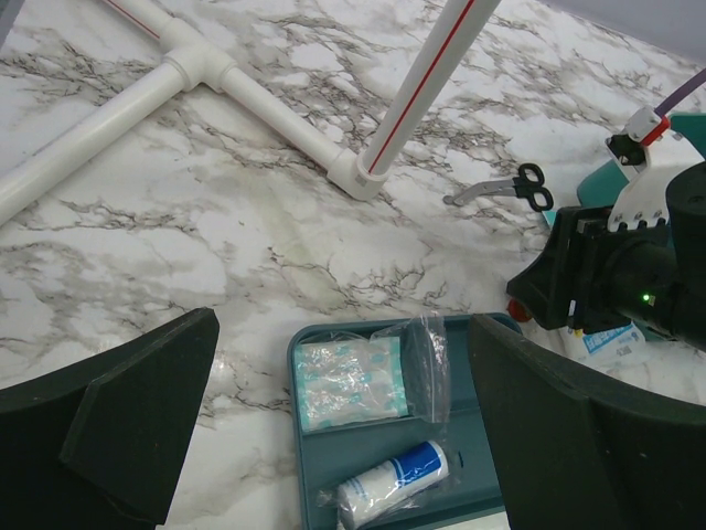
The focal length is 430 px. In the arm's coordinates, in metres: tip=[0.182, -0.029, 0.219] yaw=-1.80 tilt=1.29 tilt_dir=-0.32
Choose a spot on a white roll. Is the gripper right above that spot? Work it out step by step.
White roll: pixel (366, 496)
Spot straight below the gripper: (262, 394)
Gap right in the image ≈ 0.074 m
Gap up in the image ≈ -0.070 m
Image right, in the arm's axes = (cos(yaw), sin(yaw)) = (cos(-1.80), sin(-1.80)) = (-0.227, -0.974)
Image up, in the arm's axes = (-sin(yaw), cos(yaw)) = (0.974, -0.227)
Move = gap right × image right + gap up × image up = 0.074 × (-0.227, -0.974) + (-0.070) × (0.974, -0.227) = (-0.085, -0.056) m
Target = tip + move = (0.182, -0.029) + (-0.085, -0.056) = (0.097, -0.085) m
Distance to move = √((-0.085)² + (-0.056)²) = 0.102 m
Lined up (within 0.02 m)? 0.102 ≥ 0.02, so no
